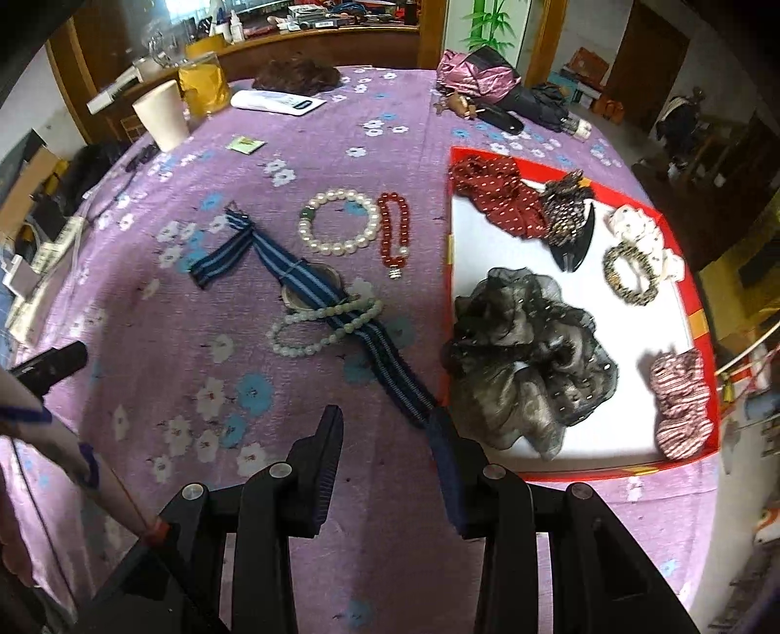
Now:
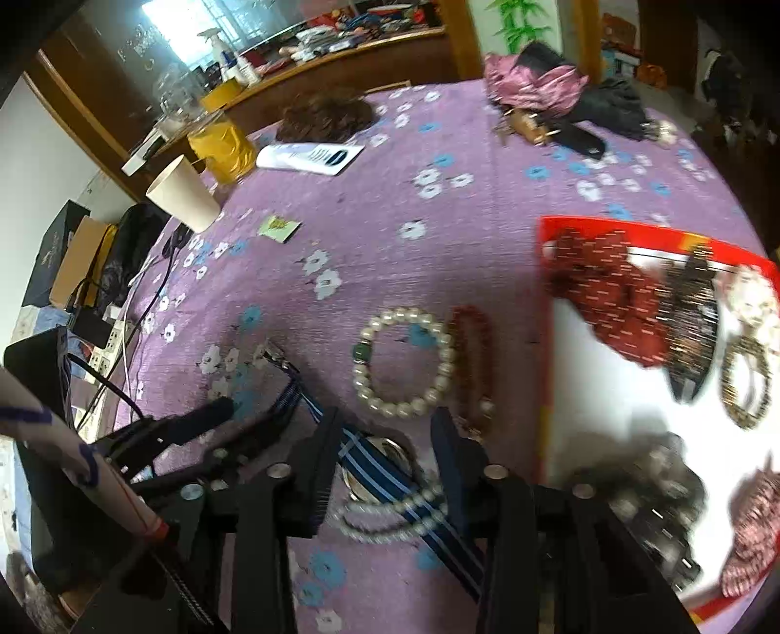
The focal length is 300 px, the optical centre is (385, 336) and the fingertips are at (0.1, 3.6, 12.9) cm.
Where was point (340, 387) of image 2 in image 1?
[287, 239]
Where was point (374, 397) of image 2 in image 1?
[314, 239]
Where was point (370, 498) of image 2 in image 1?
[304, 307]
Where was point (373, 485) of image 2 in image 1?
[308, 294]
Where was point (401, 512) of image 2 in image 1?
[331, 319]
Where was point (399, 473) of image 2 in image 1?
[330, 287]
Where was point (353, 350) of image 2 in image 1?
[300, 213]
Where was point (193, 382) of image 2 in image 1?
[147, 250]
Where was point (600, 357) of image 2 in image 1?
[492, 233]
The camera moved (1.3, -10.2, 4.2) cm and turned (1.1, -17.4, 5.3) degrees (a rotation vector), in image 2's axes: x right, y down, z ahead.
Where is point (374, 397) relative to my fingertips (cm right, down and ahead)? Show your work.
In image 1: (314, 239)
Lens distortion: small
Without the rotation = (314, 239) rotated by (-1.1, 17.4, -5.3) degrees = (398, 251)
Parallax in y = 251 - 397 = -146 px
Pixels from centre = 251 - 336 = -85 px
Depth = (focal length * move down - pixels from centre * move ahead) / parallax = (300 * (-10.2) - (-85) * 4.2) / (-146) = (-3060 - (-357)) / (-146) = -2703 / (-146) = 18.5 cm
Right of the camera = (x - centre x) * depth / focal length = (374 - 385) * 18.5 / 300 = -0.7 cm
Down from the camera = (y - centre y) * depth / focal length = (397 - 336) * 18.5 / 300 = 3.8 cm
Offset = (right, down, depth) - fingertips = (-0.7, 3.8, 18.5) - (0.1, 3.6, 12.9) = (-0.8, 0.2, 5.6) cm
Would closing now pinch that exact spot? no
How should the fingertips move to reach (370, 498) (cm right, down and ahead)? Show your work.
In image 1: (304, 307)
Lens distortion: too large to triangulate
Estimated depth ~ 15.1 cm
Right of the camera ~ -0.8 cm
Down from the camera ~ 9.1 cm
Offset = (right, down, depth) - fingertips = (-0.8, 9.1, 15.1) - (0.1, 3.6, 12.9) = (-0.9, 5.5, 2.2) cm
Would closing now pinch that exact spot? no
